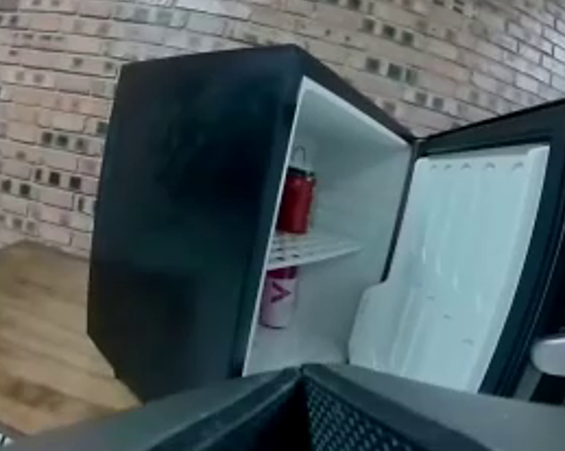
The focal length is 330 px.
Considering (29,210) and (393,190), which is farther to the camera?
(29,210)

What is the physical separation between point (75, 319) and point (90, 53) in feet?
2.563

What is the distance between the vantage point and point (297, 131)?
1.955 feet

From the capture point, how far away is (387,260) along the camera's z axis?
0.613 metres

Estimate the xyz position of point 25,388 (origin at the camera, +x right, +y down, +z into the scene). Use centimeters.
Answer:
(-37.7, 24.9, 39.7)

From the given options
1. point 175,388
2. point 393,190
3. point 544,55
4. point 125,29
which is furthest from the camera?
point 544,55

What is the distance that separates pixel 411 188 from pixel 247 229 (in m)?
0.399

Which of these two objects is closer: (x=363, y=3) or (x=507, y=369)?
(x=507, y=369)

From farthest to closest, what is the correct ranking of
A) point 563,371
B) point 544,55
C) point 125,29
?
1. point 544,55
2. point 125,29
3. point 563,371

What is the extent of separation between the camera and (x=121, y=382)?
481 mm

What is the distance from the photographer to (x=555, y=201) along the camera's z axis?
0.641 ft

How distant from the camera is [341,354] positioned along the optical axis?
2.038 ft

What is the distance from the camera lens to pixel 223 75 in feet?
1.014

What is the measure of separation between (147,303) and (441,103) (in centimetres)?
101.9

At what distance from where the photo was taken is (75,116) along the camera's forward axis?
2.939ft

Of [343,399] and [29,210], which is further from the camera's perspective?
[29,210]

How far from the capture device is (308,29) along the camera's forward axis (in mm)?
888

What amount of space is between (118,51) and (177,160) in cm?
78.1

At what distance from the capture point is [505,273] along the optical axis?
0.233 metres

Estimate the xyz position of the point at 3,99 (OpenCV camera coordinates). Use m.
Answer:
(-0.935, -0.398, 0.860)

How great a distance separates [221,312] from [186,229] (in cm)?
9.5

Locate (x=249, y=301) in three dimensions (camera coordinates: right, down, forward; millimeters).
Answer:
(-30, 71, 305)

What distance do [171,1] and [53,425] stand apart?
3.484ft
